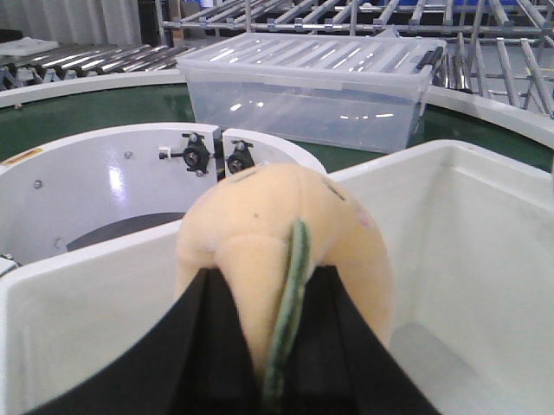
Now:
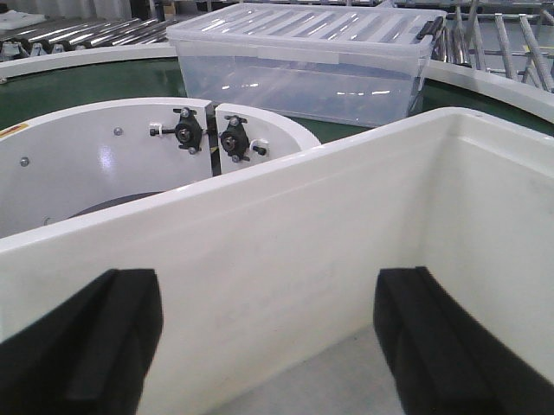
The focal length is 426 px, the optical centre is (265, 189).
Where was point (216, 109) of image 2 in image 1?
[223, 134]
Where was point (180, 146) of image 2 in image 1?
[188, 169]
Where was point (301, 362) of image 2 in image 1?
hidden
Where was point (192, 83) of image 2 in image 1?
[200, 108]
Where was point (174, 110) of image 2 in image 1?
[183, 135]
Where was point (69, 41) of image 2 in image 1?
[82, 67]
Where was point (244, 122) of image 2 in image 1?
[250, 146]
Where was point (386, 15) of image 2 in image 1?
[388, 45]
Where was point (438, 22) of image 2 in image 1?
[438, 52]
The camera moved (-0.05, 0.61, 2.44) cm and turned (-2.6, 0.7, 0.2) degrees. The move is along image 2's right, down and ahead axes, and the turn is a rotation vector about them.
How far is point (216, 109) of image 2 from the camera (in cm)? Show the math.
Same point in image 1: (223, 134)
Lens distortion: small
Corrected for the turn = (223, 134) rotated by (2.6, -0.7, -0.2) degrees = (217, 114)
Shift in y = 114 - 109 = 5 px, too small to triangulate
Depth by eye ≈ 92.8 cm
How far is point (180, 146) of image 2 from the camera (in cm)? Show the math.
Same point in image 1: (188, 169)
Lens distortion: small
Corrected for the turn = (188, 169) rotated by (2.6, -0.7, -0.2) degrees = (182, 150)
Shift in y = 150 - 146 = 4 px, too small to triangulate
Depth by eye ≈ 98.7 cm
